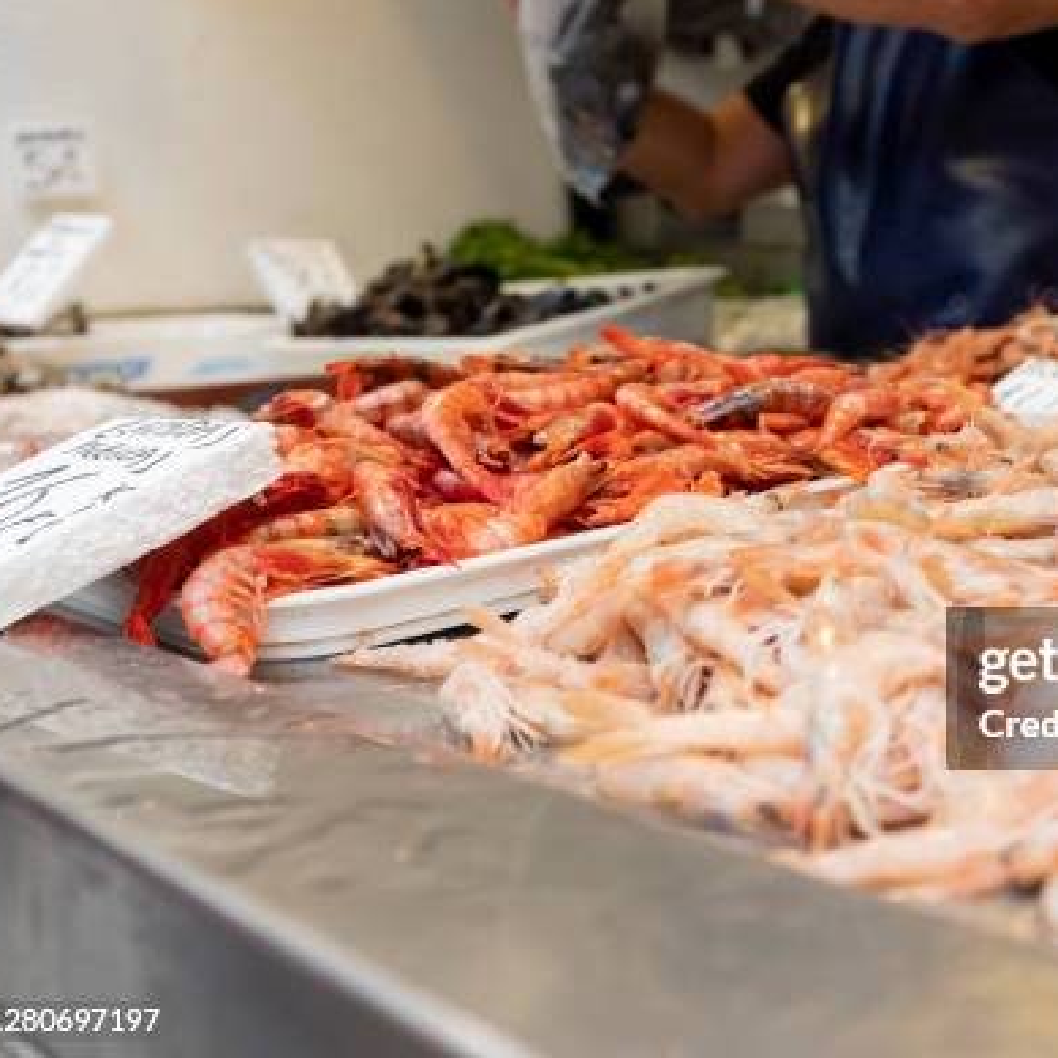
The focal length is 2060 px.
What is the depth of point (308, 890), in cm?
69.1
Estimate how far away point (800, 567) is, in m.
0.830
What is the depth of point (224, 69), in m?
2.505
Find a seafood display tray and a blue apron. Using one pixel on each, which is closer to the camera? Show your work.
Seafood display tray: at (387, 599), depth ≈ 93.1 cm
Blue apron: at (961, 194), depth ≈ 183.7 cm
Depths: 93.1 < 183.7
Closer: seafood display tray
